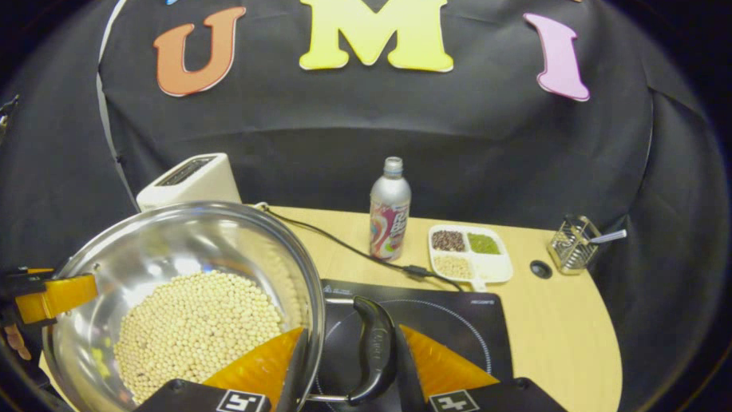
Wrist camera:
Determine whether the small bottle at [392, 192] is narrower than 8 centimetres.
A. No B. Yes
B
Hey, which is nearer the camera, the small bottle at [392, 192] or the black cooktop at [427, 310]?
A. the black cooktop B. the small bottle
A
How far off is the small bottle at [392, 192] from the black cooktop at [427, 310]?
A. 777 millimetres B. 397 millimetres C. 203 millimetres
C
